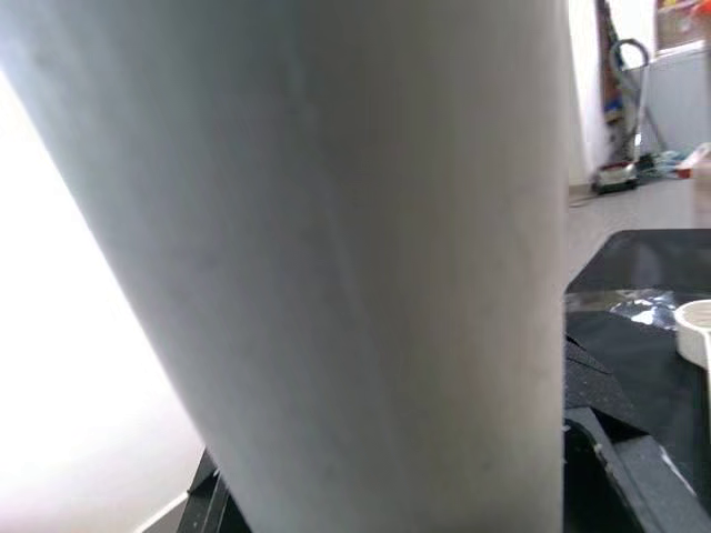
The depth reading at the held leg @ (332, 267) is 1.8in.
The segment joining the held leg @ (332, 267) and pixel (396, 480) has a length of 1.2in.
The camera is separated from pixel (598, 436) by 2.5in.
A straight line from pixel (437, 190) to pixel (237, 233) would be 0.8in long.
